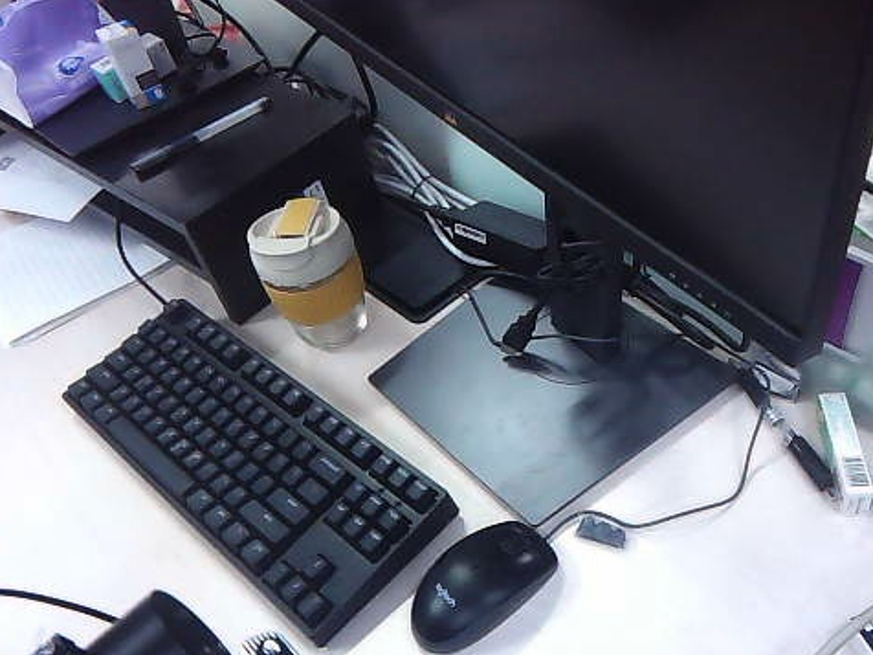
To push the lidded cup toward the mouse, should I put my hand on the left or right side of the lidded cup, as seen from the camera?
left
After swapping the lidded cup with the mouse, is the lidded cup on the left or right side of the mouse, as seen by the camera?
right
